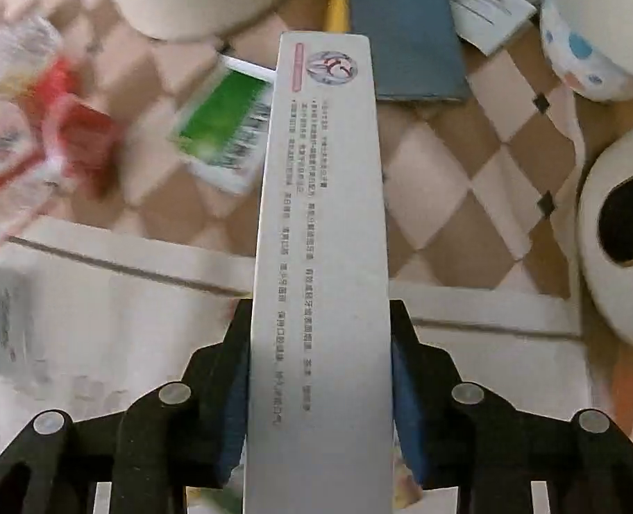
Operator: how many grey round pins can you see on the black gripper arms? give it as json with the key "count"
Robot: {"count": 4}
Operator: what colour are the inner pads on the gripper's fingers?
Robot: dark blue
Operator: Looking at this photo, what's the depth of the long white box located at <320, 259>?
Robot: around 0.112 meters
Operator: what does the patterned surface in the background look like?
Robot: it's covered in brown and pale pinkish-beige diamonds with a few small dark ones between them.
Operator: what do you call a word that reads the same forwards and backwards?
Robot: it's called a palindrome, like "level".
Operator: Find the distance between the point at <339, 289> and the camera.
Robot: around 0.109 meters
